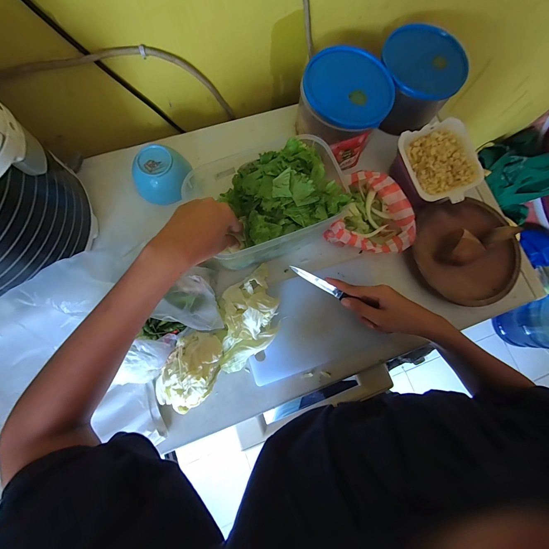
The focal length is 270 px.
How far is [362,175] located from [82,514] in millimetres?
490

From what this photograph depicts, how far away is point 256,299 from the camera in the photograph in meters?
0.397

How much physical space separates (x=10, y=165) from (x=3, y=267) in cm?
11.9

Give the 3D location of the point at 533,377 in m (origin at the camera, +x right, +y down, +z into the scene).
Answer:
(1.385, 0.553, 1.422)

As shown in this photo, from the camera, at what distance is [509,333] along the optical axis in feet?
4.666

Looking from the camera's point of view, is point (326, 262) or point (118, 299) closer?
point (118, 299)

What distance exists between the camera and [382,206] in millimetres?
452

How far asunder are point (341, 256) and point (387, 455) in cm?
30.4

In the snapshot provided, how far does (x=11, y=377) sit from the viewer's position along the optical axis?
393 millimetres

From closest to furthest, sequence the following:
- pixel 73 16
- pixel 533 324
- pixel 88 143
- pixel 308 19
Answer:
pixel 73 16 → pixel 308 19 → pixel 88 143 → pixel 533 324

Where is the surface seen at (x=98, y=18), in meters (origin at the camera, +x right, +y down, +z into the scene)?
(-0.232, -0.337, 0.349)

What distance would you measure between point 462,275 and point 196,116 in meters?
0.590

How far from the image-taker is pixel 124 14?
354mm

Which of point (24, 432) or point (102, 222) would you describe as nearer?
point (24, 432)

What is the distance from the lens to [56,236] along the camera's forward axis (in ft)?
1.149

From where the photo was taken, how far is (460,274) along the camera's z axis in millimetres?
454

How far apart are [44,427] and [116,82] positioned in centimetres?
49.7

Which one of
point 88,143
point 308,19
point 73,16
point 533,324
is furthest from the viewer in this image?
point 533,324

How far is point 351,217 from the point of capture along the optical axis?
434 millimetres

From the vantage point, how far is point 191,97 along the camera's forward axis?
50.4 centimetres

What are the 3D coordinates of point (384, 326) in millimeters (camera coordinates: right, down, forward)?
(157, 74, 380)

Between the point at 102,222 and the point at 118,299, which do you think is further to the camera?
the point at 102,222

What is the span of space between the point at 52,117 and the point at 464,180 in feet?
2.333
